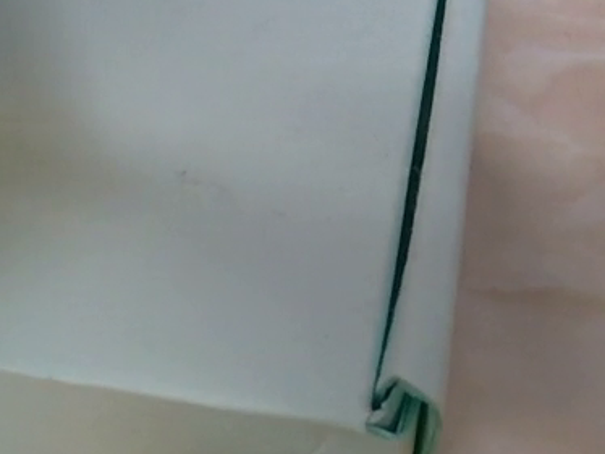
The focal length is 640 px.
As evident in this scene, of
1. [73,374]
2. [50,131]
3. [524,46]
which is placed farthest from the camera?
[524,46]

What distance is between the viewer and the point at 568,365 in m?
0.105

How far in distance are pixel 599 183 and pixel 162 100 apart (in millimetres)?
86

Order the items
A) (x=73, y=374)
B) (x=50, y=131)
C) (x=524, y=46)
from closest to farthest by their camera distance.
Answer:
(x=73, y=374) → (x=50, y=131) → (x=524, y=46)

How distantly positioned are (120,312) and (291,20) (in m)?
0.055

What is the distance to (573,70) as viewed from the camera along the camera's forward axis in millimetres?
148

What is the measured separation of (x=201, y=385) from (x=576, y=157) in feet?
0.319

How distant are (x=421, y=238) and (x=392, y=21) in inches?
1.54

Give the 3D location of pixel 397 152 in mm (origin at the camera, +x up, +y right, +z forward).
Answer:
(10, 12, 86)

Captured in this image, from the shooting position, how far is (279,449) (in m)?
0.070

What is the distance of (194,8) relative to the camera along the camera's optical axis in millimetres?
108

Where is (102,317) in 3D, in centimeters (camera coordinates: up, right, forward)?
(-1.1, -2.4, 7.5)

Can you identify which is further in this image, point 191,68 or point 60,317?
point 191,68

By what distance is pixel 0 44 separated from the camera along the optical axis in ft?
0.360

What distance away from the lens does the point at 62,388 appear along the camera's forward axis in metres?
0.072

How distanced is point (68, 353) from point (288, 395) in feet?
0.088

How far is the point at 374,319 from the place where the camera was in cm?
7.2

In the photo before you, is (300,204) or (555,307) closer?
(300,204)

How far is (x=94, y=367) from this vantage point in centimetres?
7.2

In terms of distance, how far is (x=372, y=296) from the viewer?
0.074 meters

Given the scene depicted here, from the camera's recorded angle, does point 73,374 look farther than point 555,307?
No

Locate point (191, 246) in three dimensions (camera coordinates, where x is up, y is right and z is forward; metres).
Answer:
(-0.003, -0.014, 0.080)
